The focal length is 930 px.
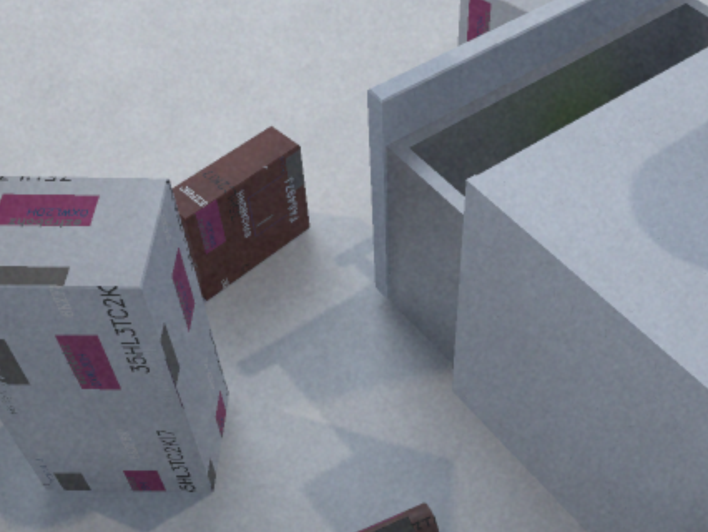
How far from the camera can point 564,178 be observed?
1.305 feet

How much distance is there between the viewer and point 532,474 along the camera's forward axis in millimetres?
485

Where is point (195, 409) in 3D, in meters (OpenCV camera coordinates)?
(-0.076, 0.069, 0.447)

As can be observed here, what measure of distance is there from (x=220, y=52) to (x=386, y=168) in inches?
12.00

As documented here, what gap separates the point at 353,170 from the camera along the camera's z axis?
644 millimetres

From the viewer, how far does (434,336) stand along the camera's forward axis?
53.1 centimetres

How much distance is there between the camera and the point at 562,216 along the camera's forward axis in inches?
15.07

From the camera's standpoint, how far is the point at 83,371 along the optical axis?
1.335 ft

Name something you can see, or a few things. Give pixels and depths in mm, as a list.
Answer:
- box [82, 328]: 383 mm

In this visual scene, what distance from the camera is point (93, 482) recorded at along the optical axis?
0.48m

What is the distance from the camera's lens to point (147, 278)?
1.211ft

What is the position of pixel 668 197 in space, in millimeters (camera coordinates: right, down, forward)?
(133, -29, 388)
